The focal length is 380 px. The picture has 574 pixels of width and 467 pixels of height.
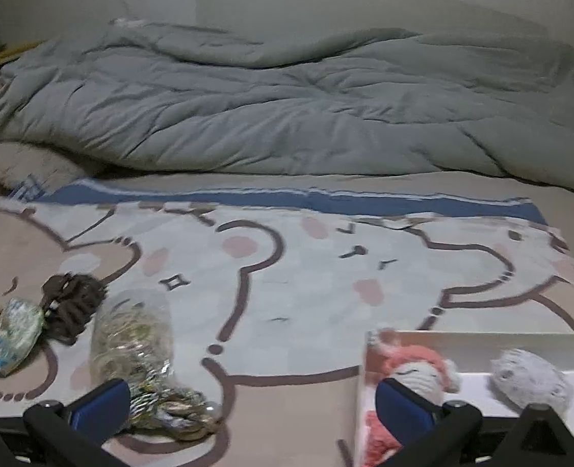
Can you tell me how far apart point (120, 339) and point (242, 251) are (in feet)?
0.65

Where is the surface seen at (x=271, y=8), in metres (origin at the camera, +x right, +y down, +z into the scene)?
(-0.031, -0.699, 1.026)

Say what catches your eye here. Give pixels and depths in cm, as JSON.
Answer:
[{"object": "pink crochet doll", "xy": [416, 372], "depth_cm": 25.8}, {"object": "white tray", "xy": [503, 347], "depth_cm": 29.2}]

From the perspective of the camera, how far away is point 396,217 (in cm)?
53.8

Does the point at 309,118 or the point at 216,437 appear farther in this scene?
the point at 309,118

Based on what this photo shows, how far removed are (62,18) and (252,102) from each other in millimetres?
920

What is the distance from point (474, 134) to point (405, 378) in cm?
59.9

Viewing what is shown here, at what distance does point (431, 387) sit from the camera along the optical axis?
25.2 cm

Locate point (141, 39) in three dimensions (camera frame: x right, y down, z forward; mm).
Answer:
(-360, -519, 845)

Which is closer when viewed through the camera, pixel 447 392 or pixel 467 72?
pixel 447 392

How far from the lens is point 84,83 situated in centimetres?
69.2

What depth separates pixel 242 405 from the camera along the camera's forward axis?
28.8cm

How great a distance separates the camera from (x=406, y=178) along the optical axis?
26.73 inches

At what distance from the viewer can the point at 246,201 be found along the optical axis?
0.57 metres

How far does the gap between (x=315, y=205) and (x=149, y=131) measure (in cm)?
35.9

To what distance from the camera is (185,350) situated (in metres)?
0.34

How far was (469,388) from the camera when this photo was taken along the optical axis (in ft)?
0.96

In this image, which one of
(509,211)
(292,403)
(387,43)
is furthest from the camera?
(387,43)
